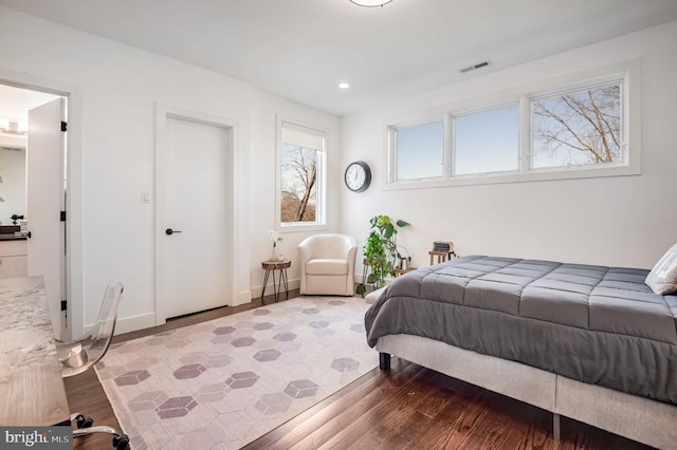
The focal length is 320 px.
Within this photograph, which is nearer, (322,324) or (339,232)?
(322,324)

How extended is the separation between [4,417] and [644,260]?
13.2 feet

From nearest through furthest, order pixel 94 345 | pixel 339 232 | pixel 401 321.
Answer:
1. pixel 94 345
2. pixel 401 321
3. pixel 339 232

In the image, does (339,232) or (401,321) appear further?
(339,232)

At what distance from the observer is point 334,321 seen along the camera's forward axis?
3.30 metres

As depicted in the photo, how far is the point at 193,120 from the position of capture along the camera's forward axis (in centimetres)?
357

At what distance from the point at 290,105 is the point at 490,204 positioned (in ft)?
9.90

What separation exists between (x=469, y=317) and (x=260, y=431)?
51.3 inches

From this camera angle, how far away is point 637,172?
2.81m

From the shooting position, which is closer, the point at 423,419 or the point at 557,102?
the point at 423,419

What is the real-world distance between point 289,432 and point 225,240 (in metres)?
2.72

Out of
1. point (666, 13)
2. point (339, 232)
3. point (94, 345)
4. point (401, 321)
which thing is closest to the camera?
point (94, 345)

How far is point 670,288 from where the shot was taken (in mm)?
1610

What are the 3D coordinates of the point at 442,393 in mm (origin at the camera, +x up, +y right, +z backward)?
(-1066, 658, -1993)

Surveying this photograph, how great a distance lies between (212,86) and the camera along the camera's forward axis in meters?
3.64

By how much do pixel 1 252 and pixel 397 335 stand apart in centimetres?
448

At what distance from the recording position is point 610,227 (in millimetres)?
2953

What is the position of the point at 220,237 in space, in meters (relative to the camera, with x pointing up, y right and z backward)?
(-0.15, -1.46, -3.90)

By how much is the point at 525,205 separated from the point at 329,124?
3.10 m

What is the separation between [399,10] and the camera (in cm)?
249

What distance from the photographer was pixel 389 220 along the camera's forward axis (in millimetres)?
4535

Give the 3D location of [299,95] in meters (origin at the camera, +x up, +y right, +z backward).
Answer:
(1.79, -0.53, -4.35)

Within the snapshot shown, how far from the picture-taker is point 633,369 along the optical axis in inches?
53.7
